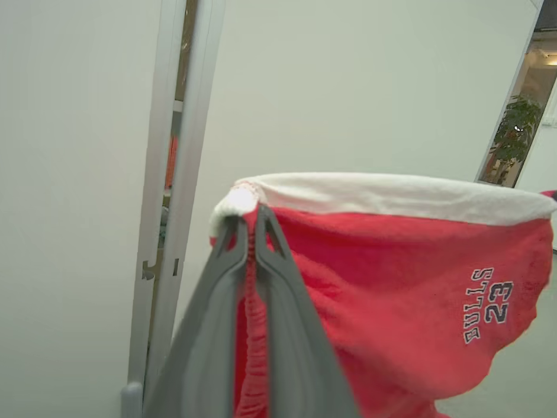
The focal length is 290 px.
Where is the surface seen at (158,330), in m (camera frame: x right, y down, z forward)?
(-0.230, 0.235, 0.539)

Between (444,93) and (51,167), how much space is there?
0.86 metres

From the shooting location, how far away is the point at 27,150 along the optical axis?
0.32 meters

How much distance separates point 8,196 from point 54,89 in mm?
150

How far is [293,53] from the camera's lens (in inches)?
18.89

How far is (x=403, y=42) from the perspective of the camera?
2.018 feet

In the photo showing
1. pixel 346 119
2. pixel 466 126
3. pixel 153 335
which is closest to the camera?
pixel 153 335

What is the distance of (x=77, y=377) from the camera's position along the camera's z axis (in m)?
0.47

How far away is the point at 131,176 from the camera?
0.40m

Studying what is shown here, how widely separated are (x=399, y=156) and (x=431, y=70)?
0.21 m

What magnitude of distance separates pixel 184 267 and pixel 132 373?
0.800 feet

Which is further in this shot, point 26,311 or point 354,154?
point 354,154

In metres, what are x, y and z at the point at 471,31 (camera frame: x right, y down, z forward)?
(0.471, -0.435, 0.739)

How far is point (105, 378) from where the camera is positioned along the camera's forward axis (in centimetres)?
50.1

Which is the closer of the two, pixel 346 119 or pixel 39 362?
pixel 39 362

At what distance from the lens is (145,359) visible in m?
0.55

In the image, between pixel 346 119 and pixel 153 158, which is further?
pixel 346 119

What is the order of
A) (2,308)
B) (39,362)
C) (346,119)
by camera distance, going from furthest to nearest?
(346,119), (39,362), (2,308)

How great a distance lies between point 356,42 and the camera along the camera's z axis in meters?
0.54

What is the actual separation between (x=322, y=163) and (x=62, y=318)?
54.5 cm

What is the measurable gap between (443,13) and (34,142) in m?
0.82

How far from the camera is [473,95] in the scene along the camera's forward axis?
851mm

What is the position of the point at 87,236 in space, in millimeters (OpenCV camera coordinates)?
(-282, 41, 396)
